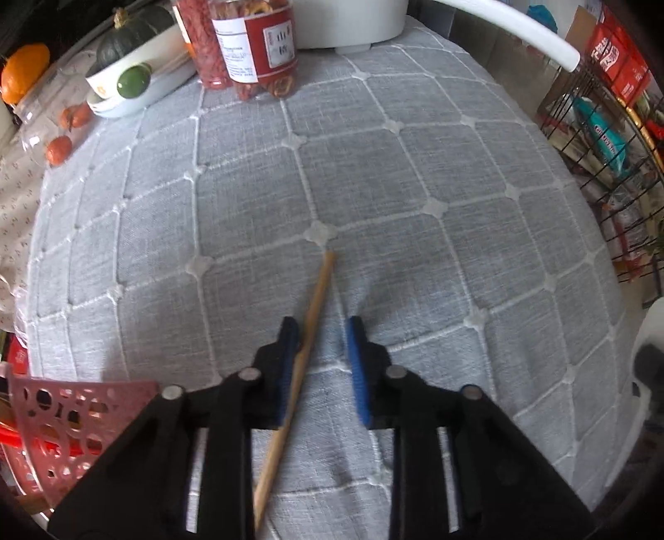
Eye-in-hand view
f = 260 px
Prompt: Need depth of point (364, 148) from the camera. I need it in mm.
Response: 156

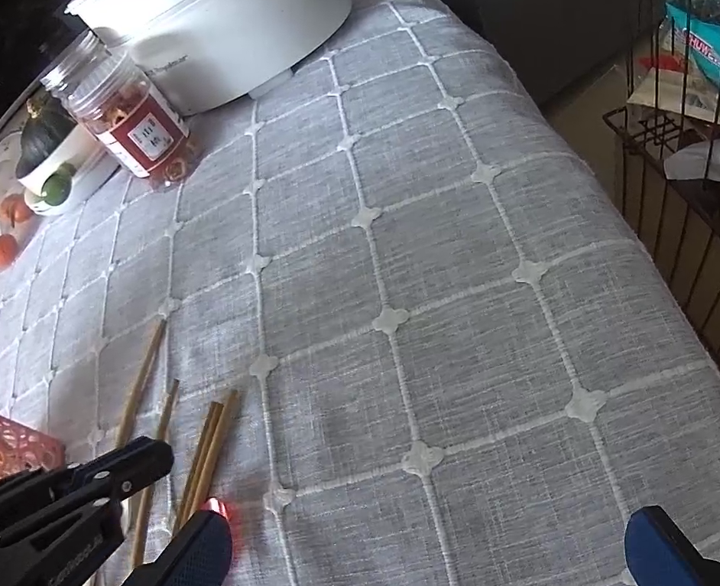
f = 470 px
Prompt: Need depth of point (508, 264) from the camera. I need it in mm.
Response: 218

